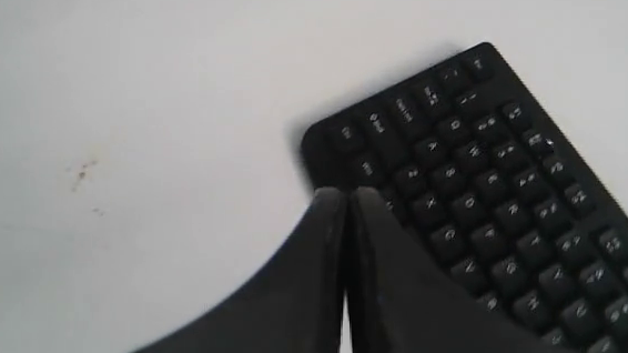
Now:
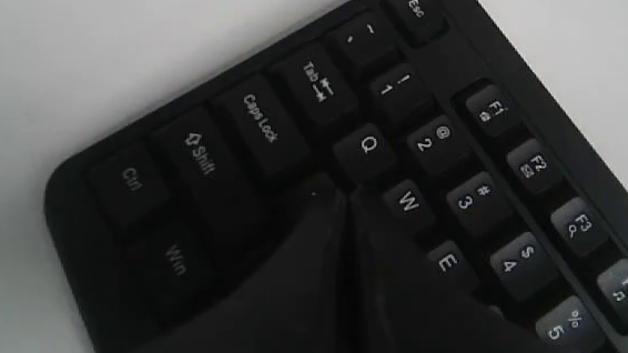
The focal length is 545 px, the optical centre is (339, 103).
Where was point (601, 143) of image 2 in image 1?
[572, 140]
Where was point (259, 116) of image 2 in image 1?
[403, 109]
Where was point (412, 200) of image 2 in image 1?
[477, 150]
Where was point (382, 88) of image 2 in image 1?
[461, 100]
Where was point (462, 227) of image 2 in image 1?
[499, 164]
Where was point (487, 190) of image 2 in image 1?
[512, 148]
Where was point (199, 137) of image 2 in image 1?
[376, 116]
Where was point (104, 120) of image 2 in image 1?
[322, 111]
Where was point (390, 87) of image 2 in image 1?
[465, 100]
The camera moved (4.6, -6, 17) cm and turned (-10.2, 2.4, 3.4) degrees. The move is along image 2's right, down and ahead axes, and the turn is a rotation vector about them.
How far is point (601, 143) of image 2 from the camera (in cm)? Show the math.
Match in image 1: (572, 140)
Lens distortion: small
Without the rotation = (572, 140) rotated by (10.2, -2.4, -3.4) degrees = (546, 30)
Parallax in y = 30 - 143 = -113 px
Pixels from centre = 30 - 103 = -73 px
Depth = (focal length * move down - pixels from centre * move ahead) / parallax = (545 * (-6) - (-73) * 17) / (-113) = (-3270 - (-1241)) / (-113) = -2029 / (-113) = 18.0 cm
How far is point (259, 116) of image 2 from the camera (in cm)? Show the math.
Match in image 1: (403, 109)
Lens distortion: small
Without the rotation = (403, 109) rotated by (10.2, -2.4, -3.4) degrees = (378, 8)
Parallax in x = 378 - 259 = 119 px
Pixels from centre = 378 - 339 = 39 px
Depth = (focal length * move right - pixels from centre * move ahead) / parallax = (545 * 4.6 - 39 * 17) / 119 = (2507 - 663) / 119 = 1844 / 119 = 15.5 cm
